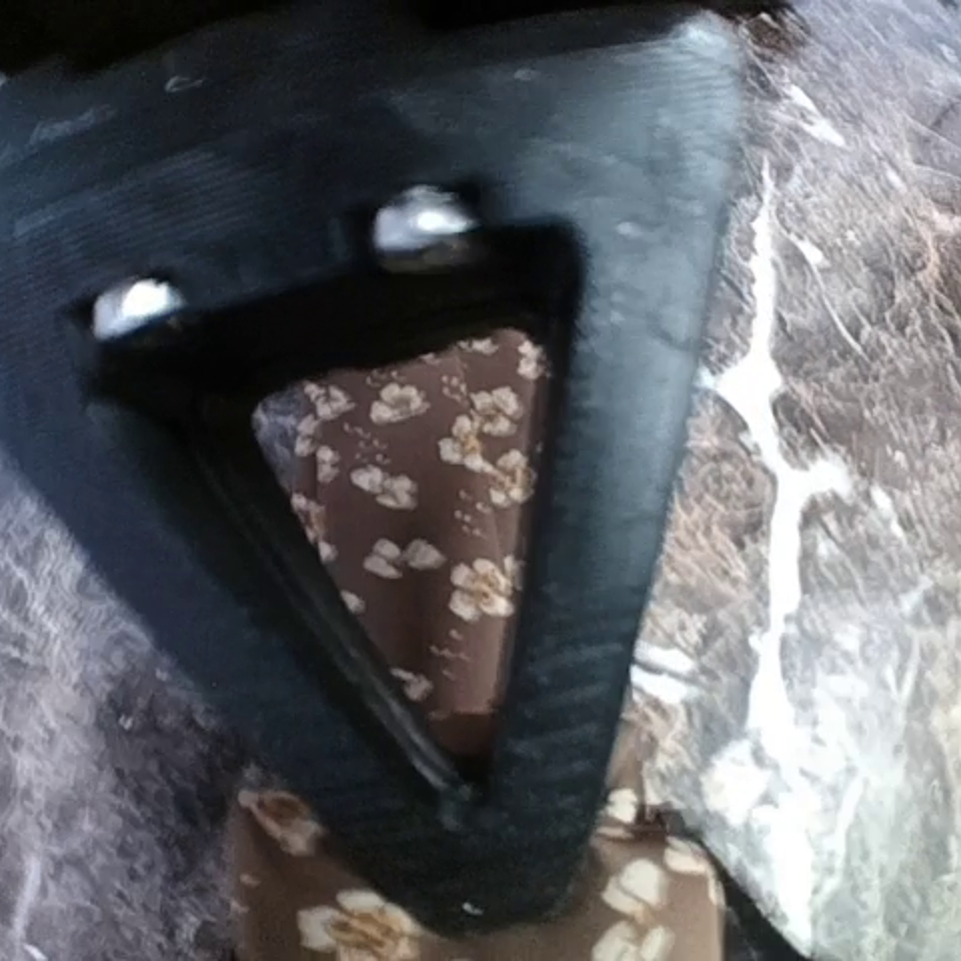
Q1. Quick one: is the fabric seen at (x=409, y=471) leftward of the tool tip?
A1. Yes

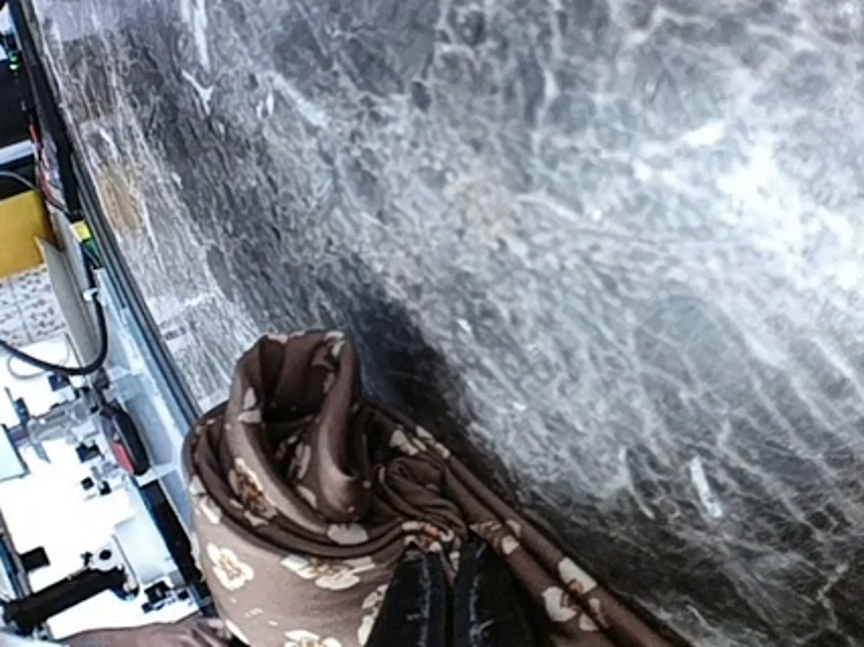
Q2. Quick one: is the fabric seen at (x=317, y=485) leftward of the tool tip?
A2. Yes

